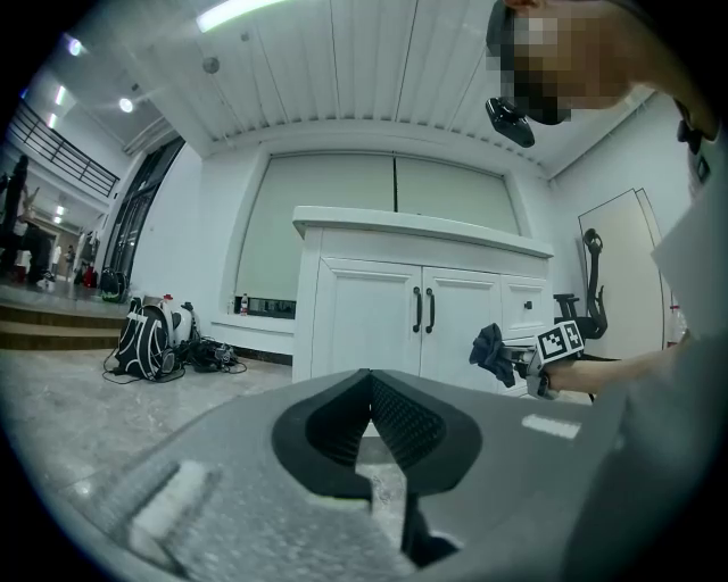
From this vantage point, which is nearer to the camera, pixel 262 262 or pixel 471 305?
pixel 471 305

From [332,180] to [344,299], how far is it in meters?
1.925

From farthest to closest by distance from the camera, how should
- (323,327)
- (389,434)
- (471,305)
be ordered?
(471,305), (323,327), (389,434)

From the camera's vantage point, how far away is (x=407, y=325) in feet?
1.450

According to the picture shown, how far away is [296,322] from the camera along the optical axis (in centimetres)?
41.4

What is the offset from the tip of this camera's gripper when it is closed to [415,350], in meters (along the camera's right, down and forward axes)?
(0.127, 0.117, 0.323)

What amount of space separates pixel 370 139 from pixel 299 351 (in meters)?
2.495

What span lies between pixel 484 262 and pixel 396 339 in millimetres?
379

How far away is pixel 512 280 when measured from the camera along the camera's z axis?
48.8cm

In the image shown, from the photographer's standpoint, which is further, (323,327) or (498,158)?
(498,158)

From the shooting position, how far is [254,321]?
1400 mm

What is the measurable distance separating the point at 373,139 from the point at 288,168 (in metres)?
1.159

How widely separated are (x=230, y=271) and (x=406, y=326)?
6.231 feet

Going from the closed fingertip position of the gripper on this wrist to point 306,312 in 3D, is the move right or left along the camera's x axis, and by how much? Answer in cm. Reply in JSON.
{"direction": "left", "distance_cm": 15.7}

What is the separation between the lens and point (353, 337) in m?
0.427

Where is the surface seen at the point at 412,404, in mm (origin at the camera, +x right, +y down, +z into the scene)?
(22, 54, 69)

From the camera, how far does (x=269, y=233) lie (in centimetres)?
170.0

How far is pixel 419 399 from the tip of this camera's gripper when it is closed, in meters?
0.044

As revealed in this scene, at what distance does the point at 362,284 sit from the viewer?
44.9 centimetres

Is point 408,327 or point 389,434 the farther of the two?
point 408,327

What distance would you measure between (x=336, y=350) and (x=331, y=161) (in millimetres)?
2303

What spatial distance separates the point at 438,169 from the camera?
1.904 metres

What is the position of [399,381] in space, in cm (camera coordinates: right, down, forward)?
(2.0, 5.4, 9.0)

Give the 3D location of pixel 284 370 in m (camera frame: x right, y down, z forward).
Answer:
(-0.655, 0.679, 1.250)

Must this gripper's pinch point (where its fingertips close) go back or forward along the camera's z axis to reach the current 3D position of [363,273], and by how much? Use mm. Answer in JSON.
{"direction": "forward", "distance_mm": 340}

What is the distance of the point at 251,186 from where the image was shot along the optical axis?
5.574 feet

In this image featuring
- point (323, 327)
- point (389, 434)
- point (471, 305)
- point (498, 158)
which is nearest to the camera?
point (389, 434)
